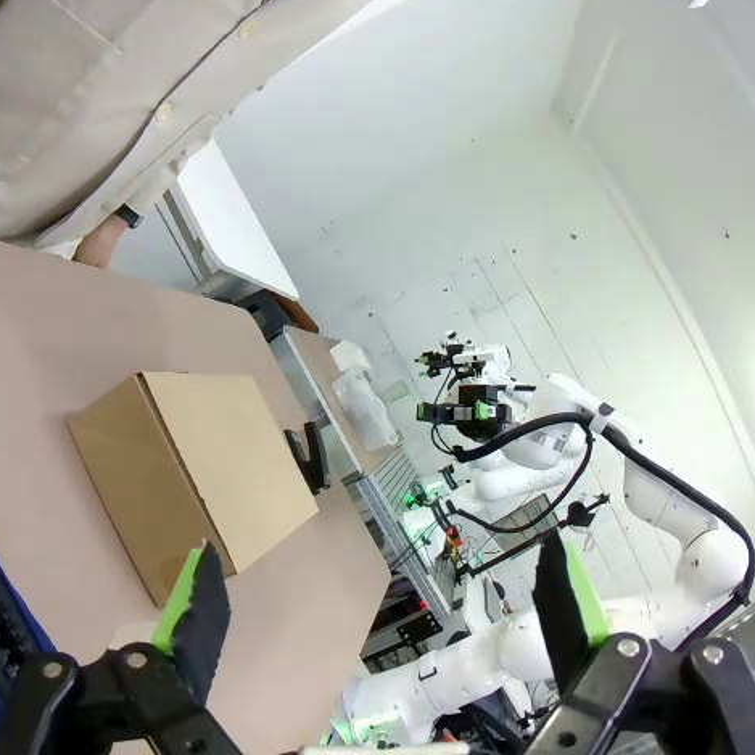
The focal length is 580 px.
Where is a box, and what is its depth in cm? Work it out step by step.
Pixel: (190, 483)
Opposite edges: (143, 372), (242, 570)
Apparent size = sqrt((242 - 143)^2 + (570 - 372)^2) = 221 px
Actual size: about 18.0 cm
Distance = focal length * actual size / apparent size = 580 * 18.0 / 221 = 47.2 cm
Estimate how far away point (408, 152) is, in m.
2.904
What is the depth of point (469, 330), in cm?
323.9
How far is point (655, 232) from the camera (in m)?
2.843
